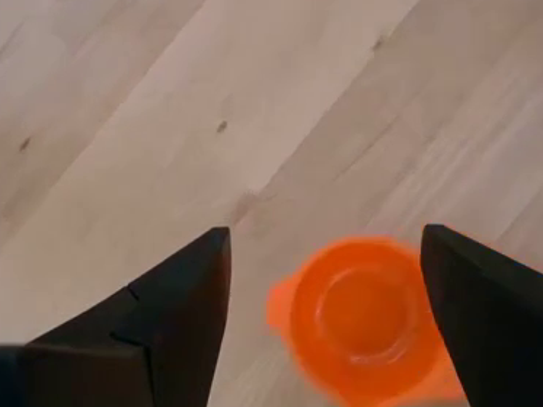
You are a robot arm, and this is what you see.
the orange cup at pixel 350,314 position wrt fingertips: right by 1.6 cm, down by 6.4 cm, forward by 6.3 cm
